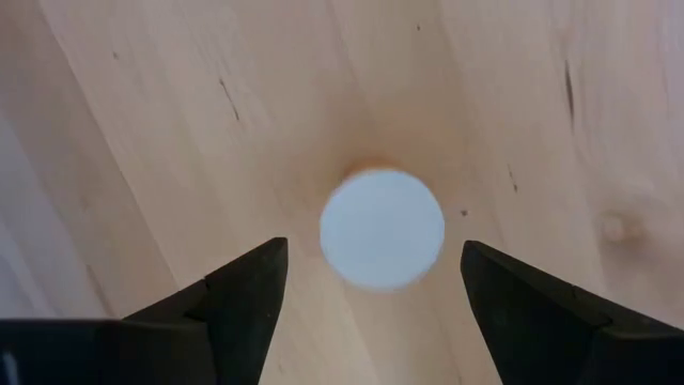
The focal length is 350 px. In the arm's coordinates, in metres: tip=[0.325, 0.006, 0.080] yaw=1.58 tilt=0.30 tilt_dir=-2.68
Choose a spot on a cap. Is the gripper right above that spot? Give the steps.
Cap: at (382, 227)
Spot straight below the gripper: (378, 249)
Offset right in the image ~ 0.002 m
Offset up in the image ~ 0.007 m
Image right, in the arm's axes = (cos(yaw), sin(yaw)) = (cos(1.58), sin(1.58)) = (-0.009, 1.000)
Image up, in the arm's axes = (-sin(yaw), cos(yaw)) = (-1.000, -0.009)
Move = offset right * image right + offset up * image up = 0.002 * (-0.009, 1.000) + 0.007 * (-1.000, -0.009) = (-0.007, 0.002) m
Goal = tip + move = (0.325, 0.006) + (-0.007, 0.002) = (0.318, 0.008) m
Length of the move = sqrt((-0.007)**2 + 0.002**2) = 0.007 m
Lined up (within 0.02 m)? 0.007 < 0.02, so yes
